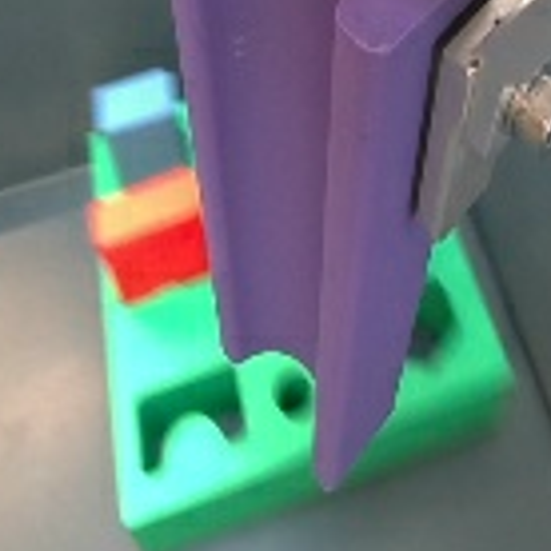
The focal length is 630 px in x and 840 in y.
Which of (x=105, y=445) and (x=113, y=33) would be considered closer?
(x=105, y=445)

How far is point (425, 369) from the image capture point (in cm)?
37.0

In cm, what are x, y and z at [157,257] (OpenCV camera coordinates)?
(-7.2, -0.9, 38.9)

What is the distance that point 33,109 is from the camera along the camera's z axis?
49.6 centimetres

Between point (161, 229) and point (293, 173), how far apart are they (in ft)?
0.717

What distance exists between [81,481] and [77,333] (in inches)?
3.31

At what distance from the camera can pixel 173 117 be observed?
1.356ft

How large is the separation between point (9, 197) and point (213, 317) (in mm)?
231

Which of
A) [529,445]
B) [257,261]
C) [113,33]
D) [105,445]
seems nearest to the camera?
[257,261]

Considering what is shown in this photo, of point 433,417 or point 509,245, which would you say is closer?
point 433,417

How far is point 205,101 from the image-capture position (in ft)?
0.493

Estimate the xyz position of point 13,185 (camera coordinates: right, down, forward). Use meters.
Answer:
(-0.218, -0.057, 0.530)

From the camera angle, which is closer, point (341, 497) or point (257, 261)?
point (257, 261)

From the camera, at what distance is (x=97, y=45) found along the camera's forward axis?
0.477 metres

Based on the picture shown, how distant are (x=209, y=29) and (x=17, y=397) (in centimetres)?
36.6

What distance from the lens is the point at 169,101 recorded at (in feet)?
1.350

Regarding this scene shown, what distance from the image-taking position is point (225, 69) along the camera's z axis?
0.476 ft

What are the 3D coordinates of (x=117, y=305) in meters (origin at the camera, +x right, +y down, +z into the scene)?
(-0.101, 0.014, 0.412)

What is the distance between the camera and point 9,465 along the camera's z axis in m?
0.428

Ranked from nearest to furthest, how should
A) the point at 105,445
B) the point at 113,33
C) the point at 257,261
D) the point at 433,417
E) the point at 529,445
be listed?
the point at 257,261 → the point at 433,417 → the point at 529,445 → the point at 105,445 → the point at 113,33

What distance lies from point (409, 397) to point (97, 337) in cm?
22.7

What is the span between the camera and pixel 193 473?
360 mm

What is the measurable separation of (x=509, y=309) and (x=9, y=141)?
0.398 m
